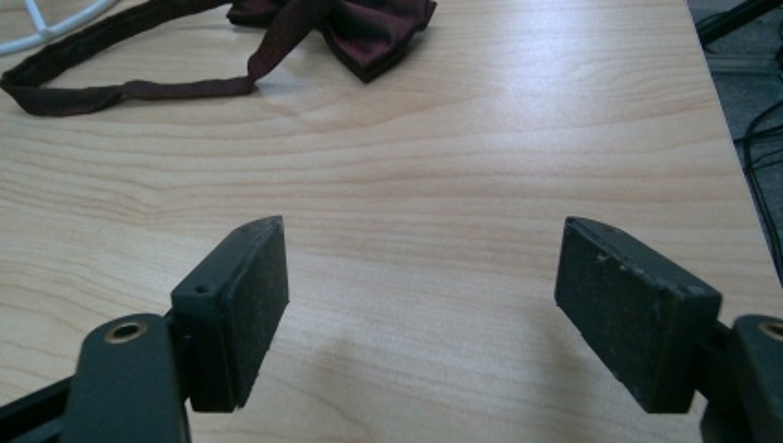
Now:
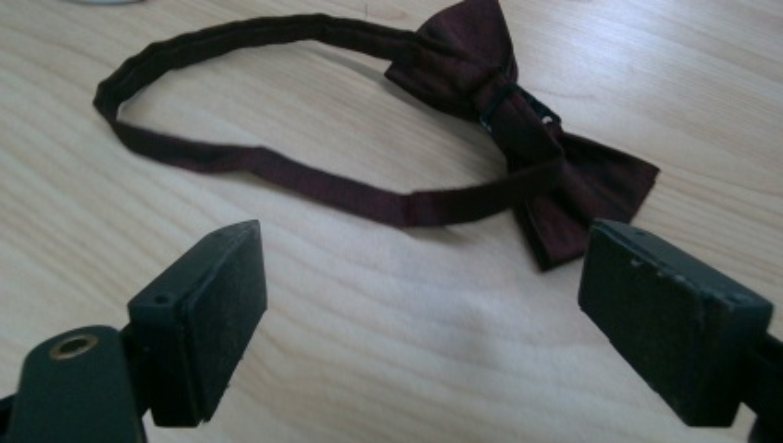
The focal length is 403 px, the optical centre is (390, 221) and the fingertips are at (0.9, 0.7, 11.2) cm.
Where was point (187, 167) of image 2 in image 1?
[80, 112]
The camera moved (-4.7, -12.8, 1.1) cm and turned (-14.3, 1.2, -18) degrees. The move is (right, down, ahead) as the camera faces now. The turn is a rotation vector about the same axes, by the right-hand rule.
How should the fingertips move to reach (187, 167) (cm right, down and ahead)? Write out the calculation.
Match in image 1: (80, 112)
Lens distortion: small
Corrected for the turn = (80, 112) rotated by (14.3, -1.2, 18) degrees = (94, -121)
Shift in y = -121 − 167 = -288 px
Pixels from centre = -121 − 221 = -342 px
Depth = (focal length × move down − pixels from centre × move ahead) ÷ shift = (403 × (-12.8) − (-342) × 1.1) ÷ (-288) = (-5158.4 − (-376.2)) ÷ (-288) = -4782.2 ÷ (-288) = 16.6 cm
Right of the camera = (x − centre x) × depth ÷ focal length = (187 − 390) × 16.6 ÷ 403 = -8.4 cm
Down from the camera = (y − centre y) × depth ÷ focal length = (167 − 221) × 16.6 ÷ 403 = -2.2 cm
From the fingertips = (right, down, depth) − fingertips = (-8.4, -2.2, 16.6) − (0.9, 0.7, 11.2) = (-9.3, -2.9, 5.4) cm
Between the fingers? no
